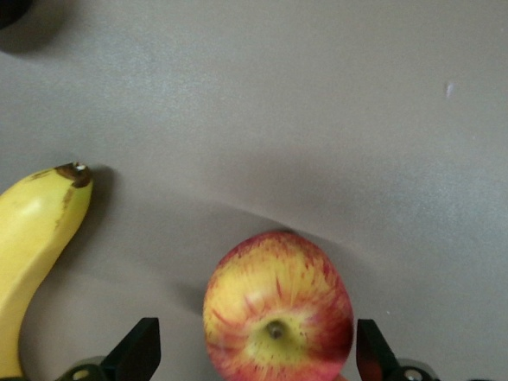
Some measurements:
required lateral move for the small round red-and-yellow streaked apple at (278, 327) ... right
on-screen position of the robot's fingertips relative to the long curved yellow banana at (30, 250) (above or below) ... below
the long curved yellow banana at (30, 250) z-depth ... 0.159 m
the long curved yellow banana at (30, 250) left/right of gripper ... left
